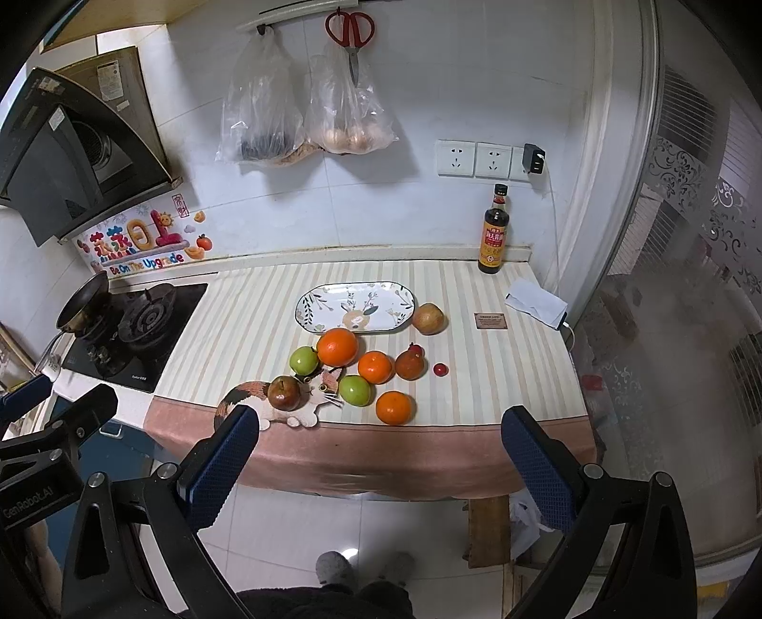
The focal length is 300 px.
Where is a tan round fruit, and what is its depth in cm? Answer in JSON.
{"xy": [428, 317], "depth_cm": 61.0}
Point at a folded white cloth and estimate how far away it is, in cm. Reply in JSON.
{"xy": [536, 294], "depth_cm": 66.1}
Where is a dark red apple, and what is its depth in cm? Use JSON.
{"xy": [284, 393], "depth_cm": 50.8}
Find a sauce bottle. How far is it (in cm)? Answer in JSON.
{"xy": [494, 233], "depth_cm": 66.8}
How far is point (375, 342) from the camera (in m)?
0.640
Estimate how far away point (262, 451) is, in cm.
48.4
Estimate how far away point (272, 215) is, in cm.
73.5
